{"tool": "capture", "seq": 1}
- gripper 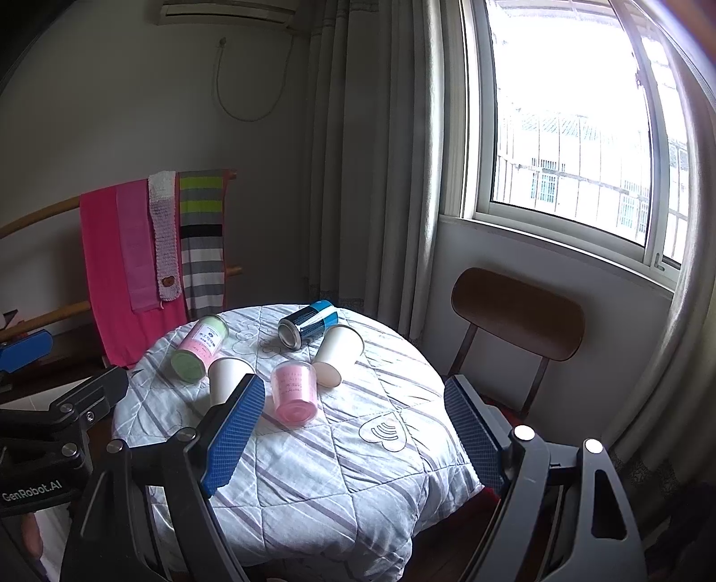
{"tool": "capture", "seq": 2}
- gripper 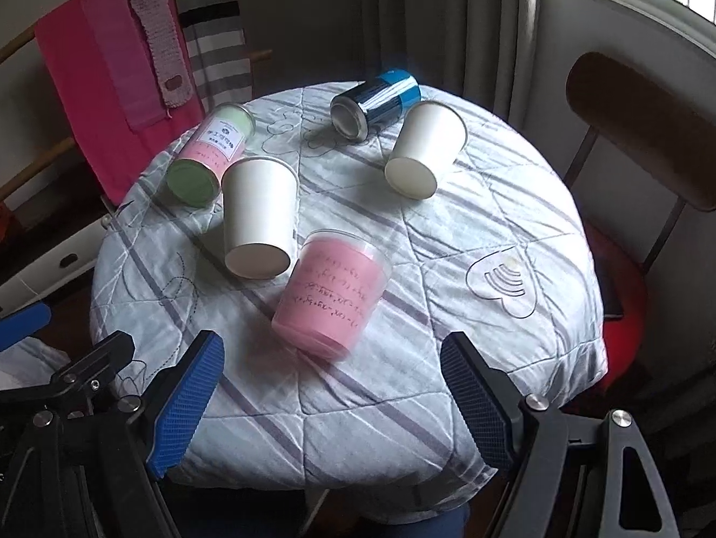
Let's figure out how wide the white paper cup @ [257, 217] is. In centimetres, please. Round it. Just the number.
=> 6
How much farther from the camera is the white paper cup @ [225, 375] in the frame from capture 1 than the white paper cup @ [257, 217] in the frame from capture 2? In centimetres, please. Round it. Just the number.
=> 8
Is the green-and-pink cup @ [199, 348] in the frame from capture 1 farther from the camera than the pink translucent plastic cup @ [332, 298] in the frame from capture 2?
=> Yes.
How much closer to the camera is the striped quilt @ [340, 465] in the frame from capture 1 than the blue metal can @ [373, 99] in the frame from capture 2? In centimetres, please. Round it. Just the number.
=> 8
